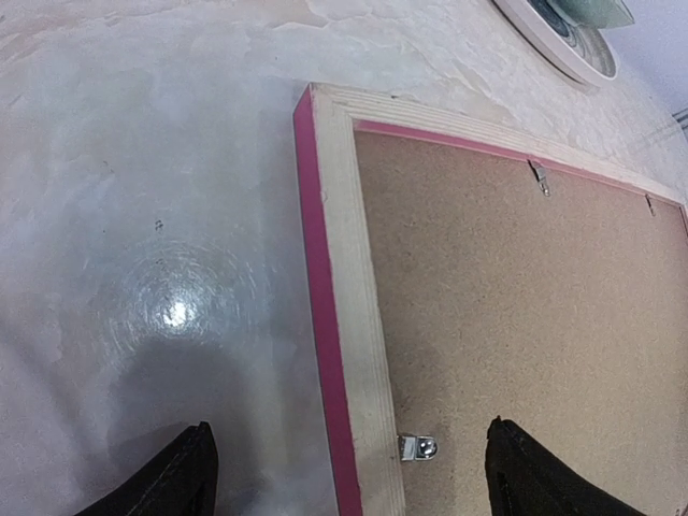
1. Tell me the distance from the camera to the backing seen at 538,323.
~0.148 m
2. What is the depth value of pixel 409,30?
~0.183 m
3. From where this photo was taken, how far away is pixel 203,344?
~0.104 m
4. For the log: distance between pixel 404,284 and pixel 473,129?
~0.080 m
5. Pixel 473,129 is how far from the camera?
~0.154 m
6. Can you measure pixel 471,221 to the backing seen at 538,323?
~0.054 m
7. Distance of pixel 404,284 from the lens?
~0.124 m
